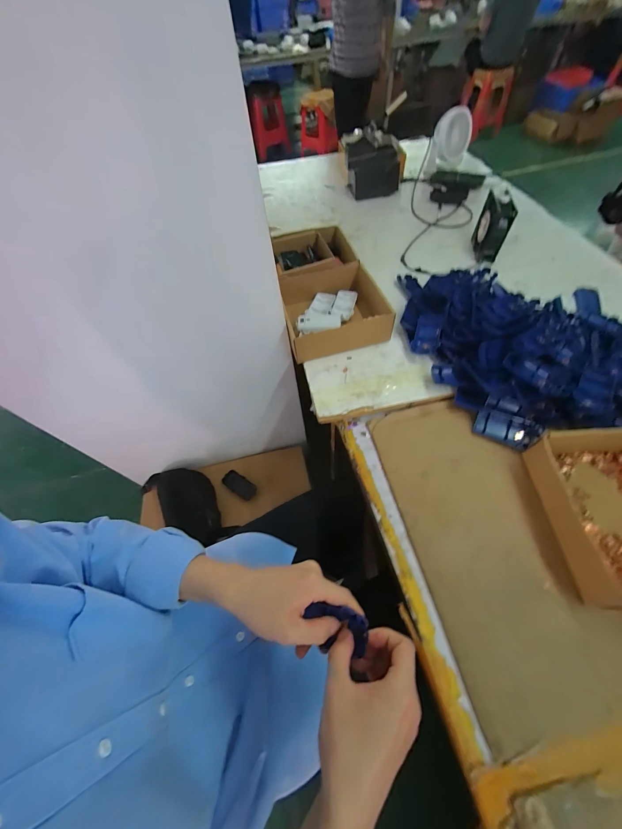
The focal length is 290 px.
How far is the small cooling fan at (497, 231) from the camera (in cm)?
72.2
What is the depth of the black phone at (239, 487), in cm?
91.4
